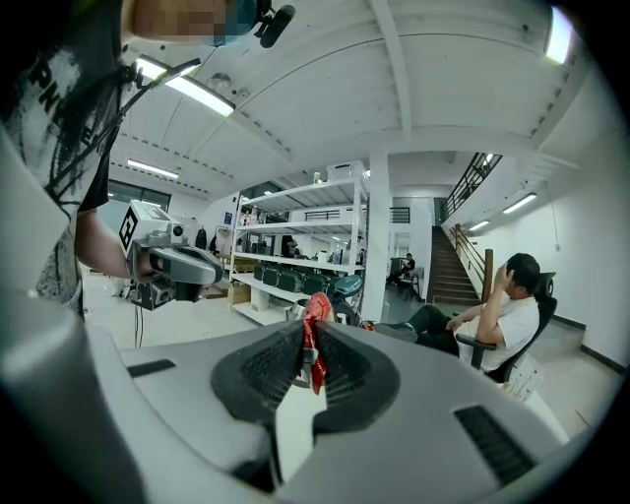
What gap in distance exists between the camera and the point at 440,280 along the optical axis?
310.0 cm

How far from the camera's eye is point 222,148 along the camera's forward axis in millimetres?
2216

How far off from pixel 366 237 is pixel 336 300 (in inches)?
57.02

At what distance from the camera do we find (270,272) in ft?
6.432

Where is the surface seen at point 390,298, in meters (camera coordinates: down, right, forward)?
(1.209, 1.869, 3.285)

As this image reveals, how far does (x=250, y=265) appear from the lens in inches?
180.44

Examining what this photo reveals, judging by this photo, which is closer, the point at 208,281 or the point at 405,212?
the point at 208,281

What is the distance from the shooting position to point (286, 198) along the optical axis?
197.8 cm

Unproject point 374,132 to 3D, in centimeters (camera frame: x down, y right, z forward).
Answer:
(-167.5, 87.6, 172.1)

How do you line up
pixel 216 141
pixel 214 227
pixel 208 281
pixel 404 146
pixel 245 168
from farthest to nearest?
pixel 214 227 > pixel 245 168 > pixel 216 141 > pixel 404 146 > pixel 208 281

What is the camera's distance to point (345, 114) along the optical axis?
1512mm

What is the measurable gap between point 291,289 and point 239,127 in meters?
2.301

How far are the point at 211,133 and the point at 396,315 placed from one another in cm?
443.8

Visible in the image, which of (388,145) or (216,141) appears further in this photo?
(216,141)

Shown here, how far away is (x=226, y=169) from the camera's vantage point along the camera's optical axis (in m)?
3.006

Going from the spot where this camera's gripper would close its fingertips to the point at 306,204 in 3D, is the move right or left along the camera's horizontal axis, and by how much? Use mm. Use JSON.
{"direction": "left", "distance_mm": 97}

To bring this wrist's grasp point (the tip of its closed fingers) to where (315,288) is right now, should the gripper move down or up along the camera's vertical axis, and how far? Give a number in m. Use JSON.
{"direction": "down", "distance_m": 0.409}

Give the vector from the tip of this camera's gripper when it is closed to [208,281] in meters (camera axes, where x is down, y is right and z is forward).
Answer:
(-0.014, -0.121, 0.051)

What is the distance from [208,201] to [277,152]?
398.3 cm

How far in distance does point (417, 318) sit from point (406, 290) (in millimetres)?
3273

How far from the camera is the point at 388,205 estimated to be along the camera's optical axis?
5.228ft

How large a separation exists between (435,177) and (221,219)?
8971mm

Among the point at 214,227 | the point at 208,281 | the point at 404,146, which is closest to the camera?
the point at 208,281

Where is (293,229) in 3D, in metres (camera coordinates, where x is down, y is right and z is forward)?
(-0.268, -0.272, 2.038)

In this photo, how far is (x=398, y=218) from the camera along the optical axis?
266.26 inches

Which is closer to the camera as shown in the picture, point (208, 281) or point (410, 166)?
point (208, 281)

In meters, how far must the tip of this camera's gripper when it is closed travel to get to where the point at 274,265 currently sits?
2.017
